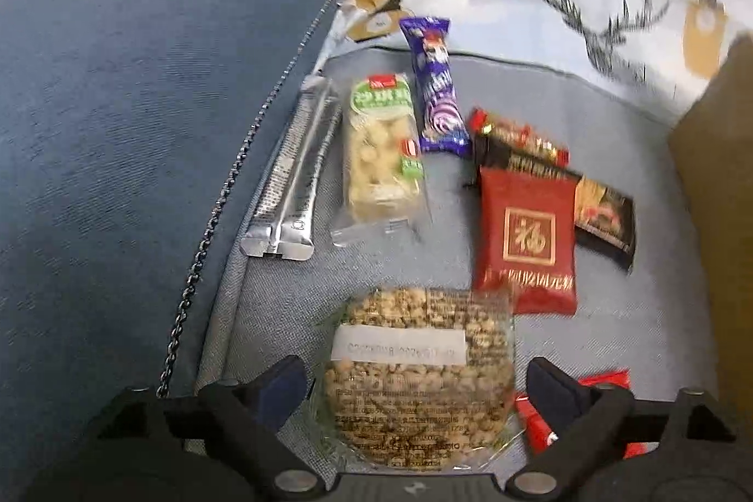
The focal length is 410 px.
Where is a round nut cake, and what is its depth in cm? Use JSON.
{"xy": [421, 375], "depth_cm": 12.9}
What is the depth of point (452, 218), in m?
0.230
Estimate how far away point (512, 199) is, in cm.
21.2
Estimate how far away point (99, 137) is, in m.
0.090
